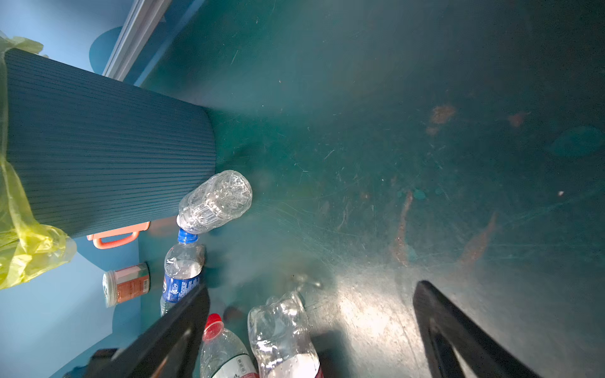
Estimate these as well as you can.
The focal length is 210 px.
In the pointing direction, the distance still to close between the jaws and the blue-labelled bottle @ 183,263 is 19.8 centimetres.
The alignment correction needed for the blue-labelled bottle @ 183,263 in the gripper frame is 20.1 centimetres left and 20.3 centimetres down.
